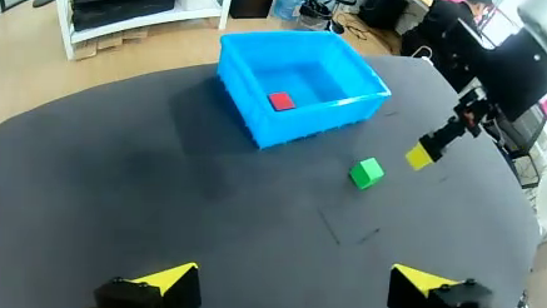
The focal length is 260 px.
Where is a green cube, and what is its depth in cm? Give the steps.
Pixel: (366, 172)
Edges: (352, 182), (379, 164)
Size in pixels = sqrt((379 - 352)^2 + (182 - 164)^2) = 32 px
Real size ≈ 4.5 cm
Distance = focal length * real size / size in pixels = 260 * 4.5 / 32 = 36.6 cm
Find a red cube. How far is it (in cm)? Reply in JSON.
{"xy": [281, 100], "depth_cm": 34.7}
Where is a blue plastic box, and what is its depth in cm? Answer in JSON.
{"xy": [257, 129], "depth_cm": 32.2}
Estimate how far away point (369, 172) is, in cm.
34.1
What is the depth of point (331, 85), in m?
0.45
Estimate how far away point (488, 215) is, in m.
0.44
